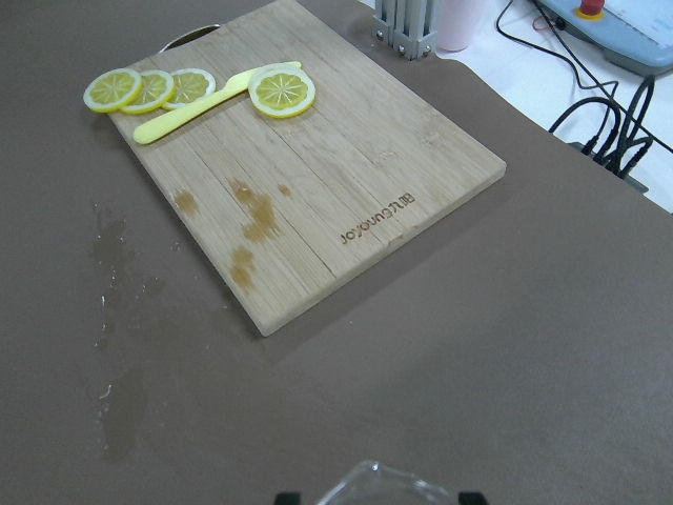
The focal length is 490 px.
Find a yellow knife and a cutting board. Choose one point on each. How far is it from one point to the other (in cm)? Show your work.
Yellow knife: at (169, 121), depth ≈ 43.3 cm
Cutting board: at (292, 204), depth ≈ 38.5 cm
Difference in the image plane ≈ 13.8 cm
Depth difference = 43.3 − 38.5 = 4.8 cm
Total distance = √(difference in the image plane² + depth difference²) = √(13.8² + 4.8²) = 14.6 cm
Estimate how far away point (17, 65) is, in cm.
53.1
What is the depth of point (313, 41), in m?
0.500
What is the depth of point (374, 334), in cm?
34.1
